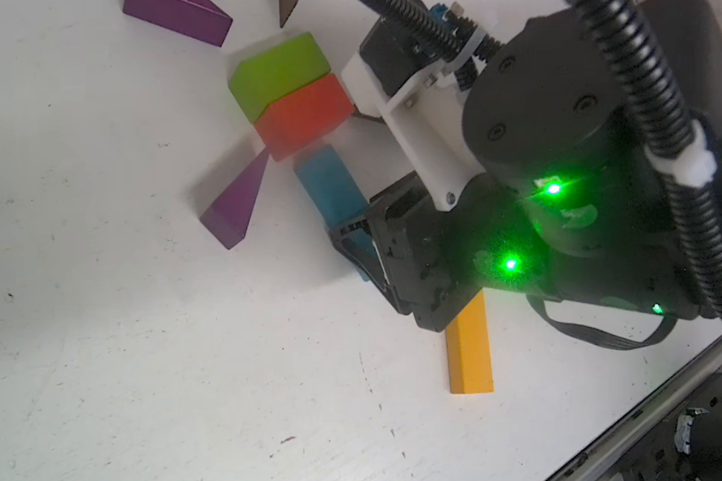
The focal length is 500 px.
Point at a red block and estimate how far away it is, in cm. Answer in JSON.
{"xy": [300, 117], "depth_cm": 32.5}
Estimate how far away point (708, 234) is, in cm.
13.4
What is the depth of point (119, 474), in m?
0.262
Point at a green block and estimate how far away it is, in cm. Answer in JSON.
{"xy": [290, 64], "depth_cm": 32.9}
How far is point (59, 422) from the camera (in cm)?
25.5
